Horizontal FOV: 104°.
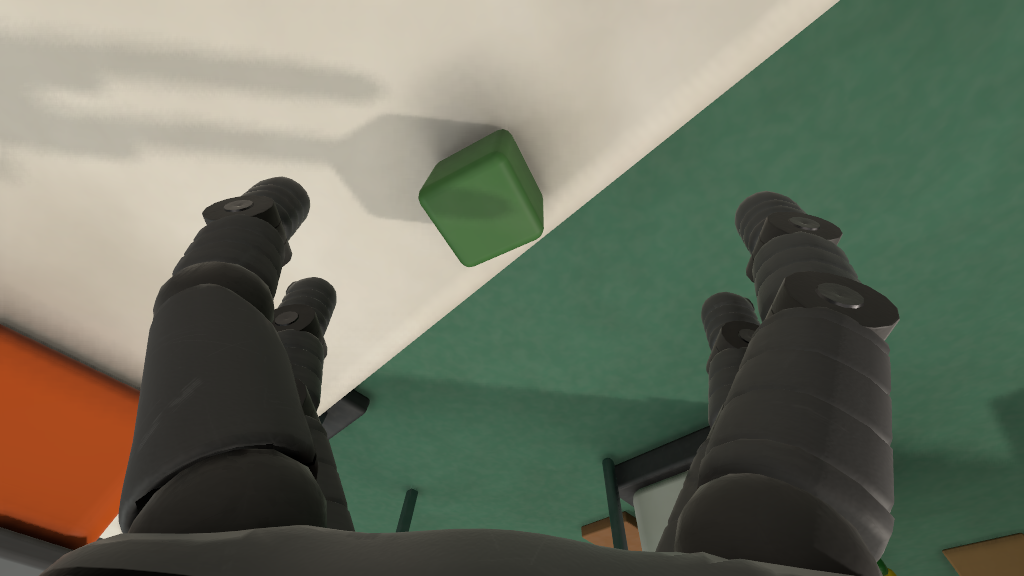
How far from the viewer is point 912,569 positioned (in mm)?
2342

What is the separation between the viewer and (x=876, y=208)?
3.602ft

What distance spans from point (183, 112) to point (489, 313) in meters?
1.182

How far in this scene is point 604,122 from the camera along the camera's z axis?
8.55 inches

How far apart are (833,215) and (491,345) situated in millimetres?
1113

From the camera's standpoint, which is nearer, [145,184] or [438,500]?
[145,184]

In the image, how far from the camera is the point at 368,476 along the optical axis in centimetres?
206.2

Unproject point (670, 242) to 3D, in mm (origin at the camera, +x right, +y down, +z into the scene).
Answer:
(470, -135, 1192)

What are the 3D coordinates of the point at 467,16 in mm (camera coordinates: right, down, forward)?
(-21, -130, 193)

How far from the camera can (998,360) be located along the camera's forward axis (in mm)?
1388

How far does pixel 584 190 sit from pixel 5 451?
17.63 inches

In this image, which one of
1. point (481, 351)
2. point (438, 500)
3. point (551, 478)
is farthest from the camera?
point (438, 500)

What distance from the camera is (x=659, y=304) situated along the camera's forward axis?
4.352ft

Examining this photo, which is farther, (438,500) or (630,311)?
(438,500)

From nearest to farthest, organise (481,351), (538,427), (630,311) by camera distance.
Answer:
(630,311) → (481,351) → (538,427)

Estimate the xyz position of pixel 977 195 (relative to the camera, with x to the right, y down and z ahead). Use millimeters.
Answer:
(1231, -245, 1063)

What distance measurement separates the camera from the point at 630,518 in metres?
2.111

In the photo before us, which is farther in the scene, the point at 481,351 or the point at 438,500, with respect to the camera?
the point at 438,500

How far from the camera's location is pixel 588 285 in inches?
51.08

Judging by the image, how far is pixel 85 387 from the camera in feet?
1.113

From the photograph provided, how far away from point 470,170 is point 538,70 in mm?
67

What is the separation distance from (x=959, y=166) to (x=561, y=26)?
140.2 centimetres

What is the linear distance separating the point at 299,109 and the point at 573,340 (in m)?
1.296
